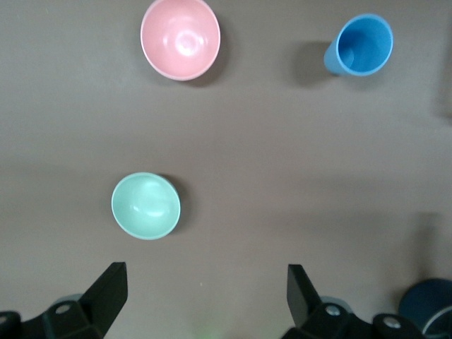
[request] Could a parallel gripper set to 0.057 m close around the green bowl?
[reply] No
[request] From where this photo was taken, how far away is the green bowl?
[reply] 0.576 m
